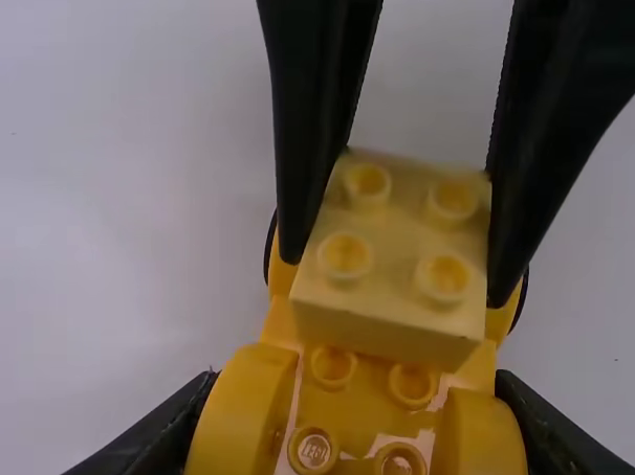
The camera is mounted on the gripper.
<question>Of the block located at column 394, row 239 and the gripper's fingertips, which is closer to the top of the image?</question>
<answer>the block located at column 394, row 239</answer>
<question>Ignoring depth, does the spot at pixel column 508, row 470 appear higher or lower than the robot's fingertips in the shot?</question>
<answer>lower</answer>
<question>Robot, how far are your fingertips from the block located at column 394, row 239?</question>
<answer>41 millimetres</answer>
